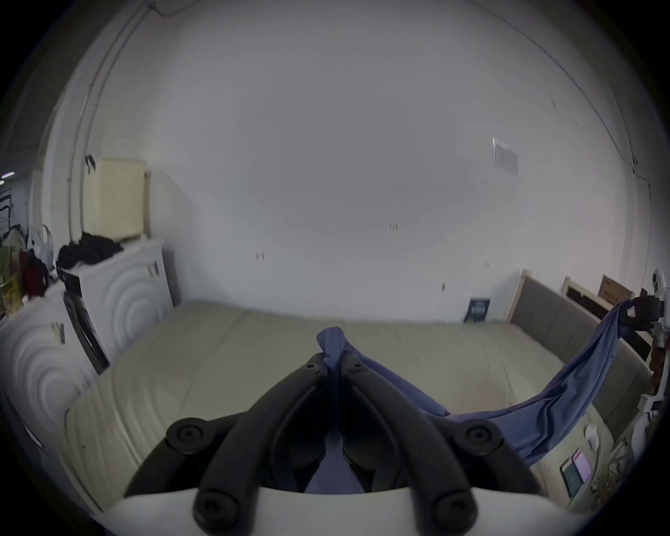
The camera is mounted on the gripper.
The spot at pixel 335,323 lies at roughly 92.8 centimeters from the camera.
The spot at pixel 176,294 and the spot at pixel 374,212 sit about 132.0 centimeters from each other.
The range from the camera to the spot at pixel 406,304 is 100.3 centimeters.
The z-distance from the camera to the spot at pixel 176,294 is 104.2 centimeters.
